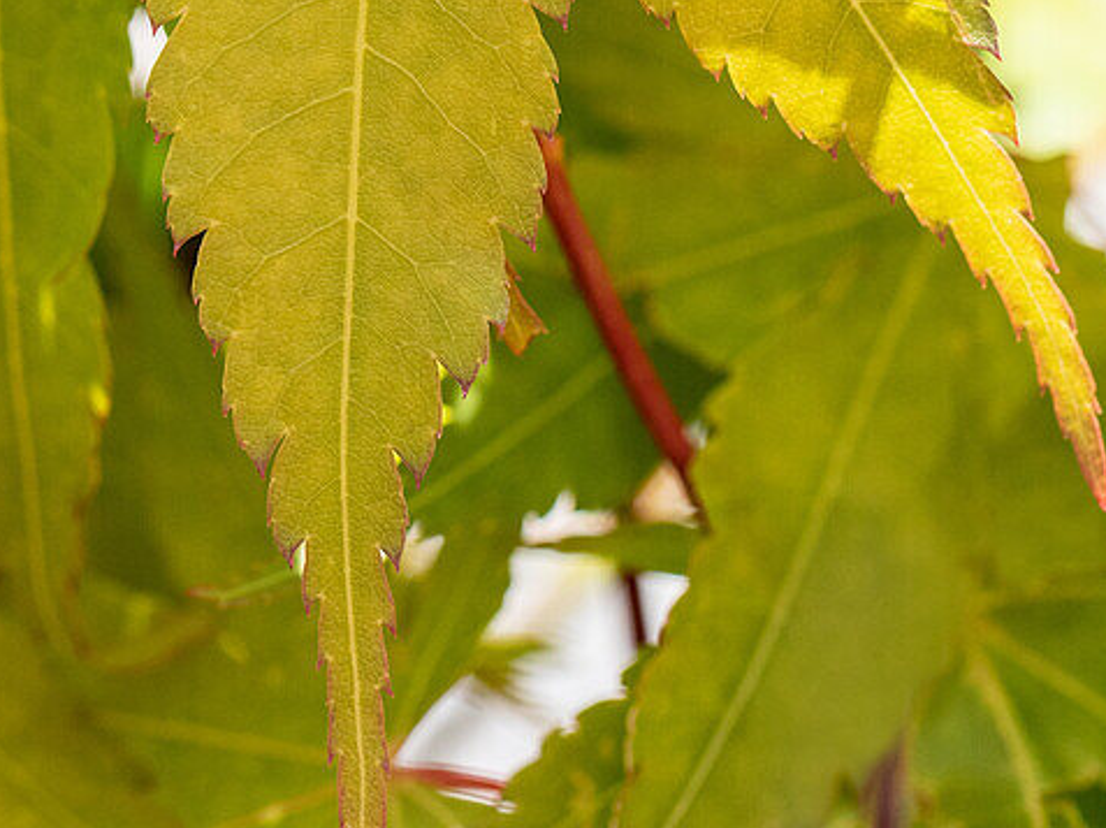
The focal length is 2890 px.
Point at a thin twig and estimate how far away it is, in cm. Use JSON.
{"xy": [613, 318], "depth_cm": 14.8}
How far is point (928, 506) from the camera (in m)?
0.14
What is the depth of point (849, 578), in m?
0.14
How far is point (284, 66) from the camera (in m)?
0.11
